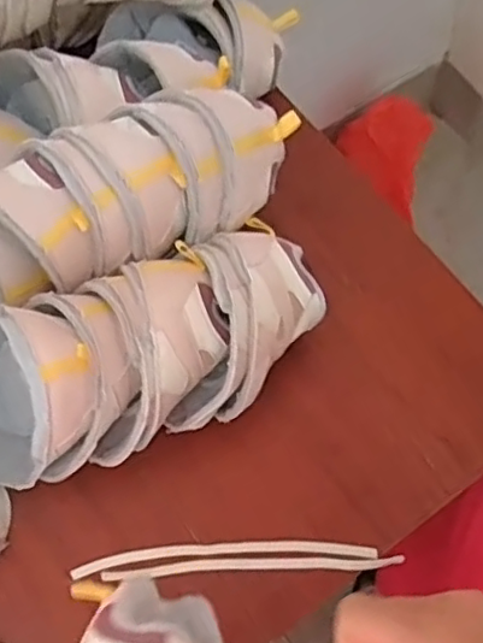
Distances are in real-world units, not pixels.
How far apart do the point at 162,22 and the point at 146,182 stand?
0.215m

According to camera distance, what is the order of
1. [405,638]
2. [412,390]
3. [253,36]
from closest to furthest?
1. [405,638]
2. [412,390]
3. [253,36]

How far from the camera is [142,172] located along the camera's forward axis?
0.480m

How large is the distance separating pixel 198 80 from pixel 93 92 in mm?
82

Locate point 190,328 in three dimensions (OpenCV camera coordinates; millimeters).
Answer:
(-32, 6, 464)

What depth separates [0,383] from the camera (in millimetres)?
495

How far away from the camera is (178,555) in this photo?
478mm

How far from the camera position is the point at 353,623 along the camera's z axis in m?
0.289

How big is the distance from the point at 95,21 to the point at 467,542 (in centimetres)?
53.0

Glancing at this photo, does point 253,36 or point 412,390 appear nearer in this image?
point 412,390

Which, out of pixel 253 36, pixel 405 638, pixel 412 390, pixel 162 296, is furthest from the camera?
pixel 253 36

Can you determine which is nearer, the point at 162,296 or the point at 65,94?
the point at 162,296

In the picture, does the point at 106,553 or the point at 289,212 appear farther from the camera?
the point at 289,212

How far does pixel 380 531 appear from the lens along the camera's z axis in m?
0.483

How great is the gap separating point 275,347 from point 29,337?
0.158 meters

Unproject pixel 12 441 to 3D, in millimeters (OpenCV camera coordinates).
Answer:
(-157, 84, 492)

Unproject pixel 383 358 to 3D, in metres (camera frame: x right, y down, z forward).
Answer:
(0.110, 0.030, 0.546)

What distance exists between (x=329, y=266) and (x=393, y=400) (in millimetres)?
127

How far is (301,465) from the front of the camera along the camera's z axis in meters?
0.505

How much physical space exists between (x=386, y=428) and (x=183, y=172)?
0.749ft

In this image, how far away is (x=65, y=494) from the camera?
49.0 cm

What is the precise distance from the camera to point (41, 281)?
0.487 m

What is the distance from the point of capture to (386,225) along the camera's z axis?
0.615m
